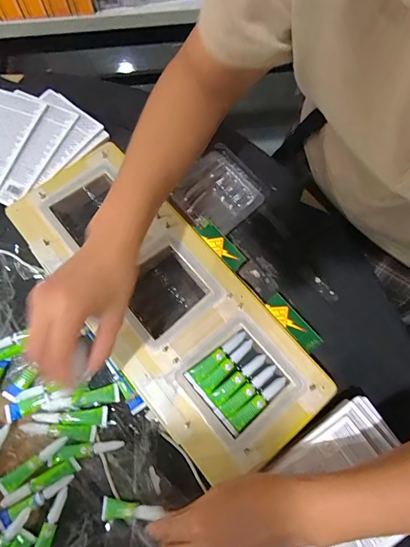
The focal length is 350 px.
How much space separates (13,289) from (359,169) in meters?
0.454

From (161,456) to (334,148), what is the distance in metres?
0.422

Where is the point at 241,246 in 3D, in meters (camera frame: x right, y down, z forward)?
(0.049, -0.037, 0.477)

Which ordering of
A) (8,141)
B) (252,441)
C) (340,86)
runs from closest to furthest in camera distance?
(340,86) < (252,441) < (8,141)

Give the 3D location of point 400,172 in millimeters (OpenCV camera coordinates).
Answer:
(153, -79, 276)

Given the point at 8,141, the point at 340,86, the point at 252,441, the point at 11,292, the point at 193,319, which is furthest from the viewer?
the point at 8,141

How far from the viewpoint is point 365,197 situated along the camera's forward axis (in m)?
0.436

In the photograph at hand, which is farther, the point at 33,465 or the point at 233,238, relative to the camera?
the point at 233,238

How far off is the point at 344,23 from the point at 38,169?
427 millimetres

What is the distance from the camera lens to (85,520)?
369mm

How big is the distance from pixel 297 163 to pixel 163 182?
0.999 ft

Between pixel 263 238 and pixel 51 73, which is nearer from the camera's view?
pixel 263 238

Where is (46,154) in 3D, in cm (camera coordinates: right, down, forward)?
(-22.7, -17.1, 50.4)

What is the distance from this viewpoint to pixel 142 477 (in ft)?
1.255

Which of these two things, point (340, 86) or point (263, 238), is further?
point (263, 238)

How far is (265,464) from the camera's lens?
1.170 ft

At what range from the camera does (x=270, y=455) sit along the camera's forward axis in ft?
1.179

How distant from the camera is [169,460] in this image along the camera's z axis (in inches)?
15.31

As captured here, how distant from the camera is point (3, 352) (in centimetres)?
41.3

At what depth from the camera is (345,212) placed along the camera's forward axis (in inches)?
19.94

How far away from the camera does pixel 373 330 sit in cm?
44.1

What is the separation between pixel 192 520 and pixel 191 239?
0.288m

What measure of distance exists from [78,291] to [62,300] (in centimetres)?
1.3
